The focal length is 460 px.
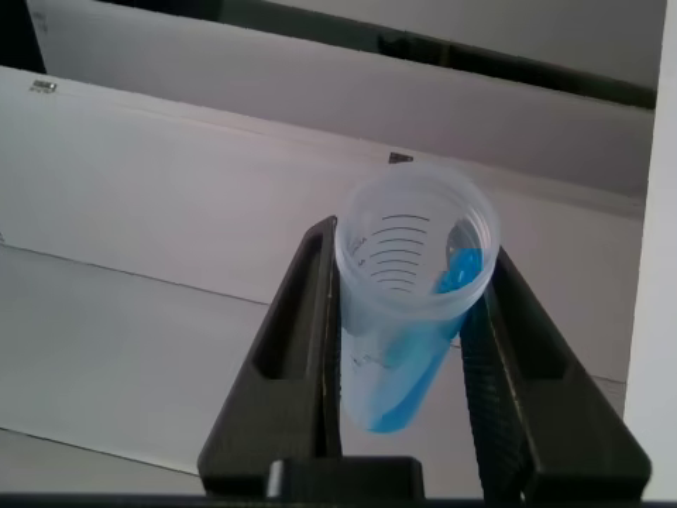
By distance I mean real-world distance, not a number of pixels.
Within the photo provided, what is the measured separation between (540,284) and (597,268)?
105 mm

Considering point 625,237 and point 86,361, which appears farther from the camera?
point 86,361

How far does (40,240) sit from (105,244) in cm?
17.5

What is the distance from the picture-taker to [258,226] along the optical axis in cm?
95.1

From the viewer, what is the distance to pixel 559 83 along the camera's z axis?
136.0cm

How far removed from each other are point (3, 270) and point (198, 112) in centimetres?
68.4

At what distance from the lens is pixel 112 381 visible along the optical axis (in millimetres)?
1065

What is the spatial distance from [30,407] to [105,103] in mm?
724

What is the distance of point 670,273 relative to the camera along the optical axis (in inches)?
11.09

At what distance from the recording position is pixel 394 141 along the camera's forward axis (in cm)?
103.3

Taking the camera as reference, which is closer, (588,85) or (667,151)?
(667,151)

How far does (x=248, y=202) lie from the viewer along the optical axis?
921 millimetres

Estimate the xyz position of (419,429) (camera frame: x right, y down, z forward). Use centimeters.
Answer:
(17.9, 38.5, 99.4)

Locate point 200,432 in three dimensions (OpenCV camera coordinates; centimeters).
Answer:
(-30.9, 40.2, 103.4)

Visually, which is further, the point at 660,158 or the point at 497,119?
the point at 497,119

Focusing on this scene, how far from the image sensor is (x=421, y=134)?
101.6 centimetres

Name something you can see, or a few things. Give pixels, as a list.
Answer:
- tube (405, 319)

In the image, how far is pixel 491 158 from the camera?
1.016 metres
